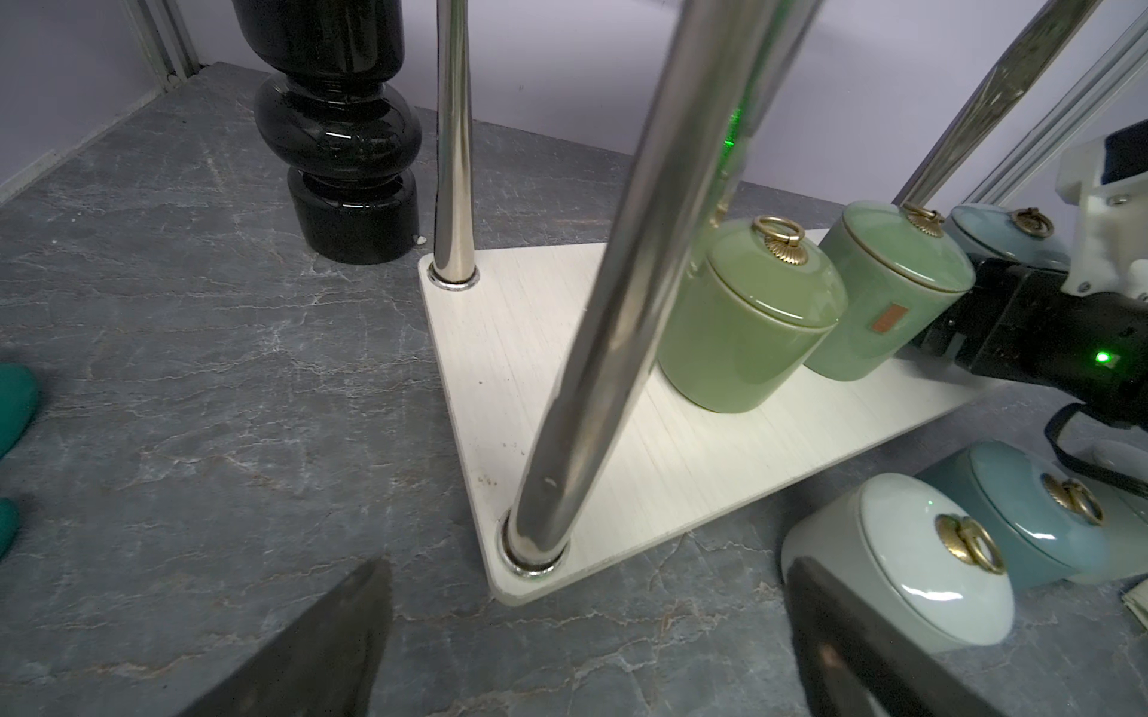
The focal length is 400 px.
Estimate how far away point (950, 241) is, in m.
0.235
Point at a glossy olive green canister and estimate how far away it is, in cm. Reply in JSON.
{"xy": [903, 264], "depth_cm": 22.0}
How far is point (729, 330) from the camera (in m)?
0.191
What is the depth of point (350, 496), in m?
0.220
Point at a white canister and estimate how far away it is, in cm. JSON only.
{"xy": [894, 539], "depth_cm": 18.7}
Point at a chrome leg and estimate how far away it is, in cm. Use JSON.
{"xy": [603, 367], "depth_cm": 7.3}
